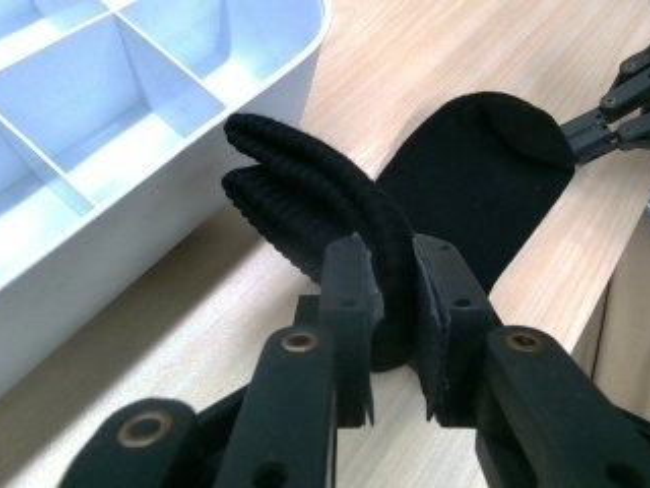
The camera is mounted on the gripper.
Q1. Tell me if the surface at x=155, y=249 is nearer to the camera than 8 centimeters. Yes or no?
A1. No.

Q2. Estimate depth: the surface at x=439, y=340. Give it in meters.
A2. About 0.078 meters.

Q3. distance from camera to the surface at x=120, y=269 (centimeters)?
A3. About 17.0 centimeters.

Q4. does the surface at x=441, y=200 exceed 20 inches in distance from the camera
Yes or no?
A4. No.

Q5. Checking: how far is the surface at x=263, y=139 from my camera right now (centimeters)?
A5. About 13.2 centimeters.

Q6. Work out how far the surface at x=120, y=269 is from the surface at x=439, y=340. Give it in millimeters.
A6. About 134 millimeters.

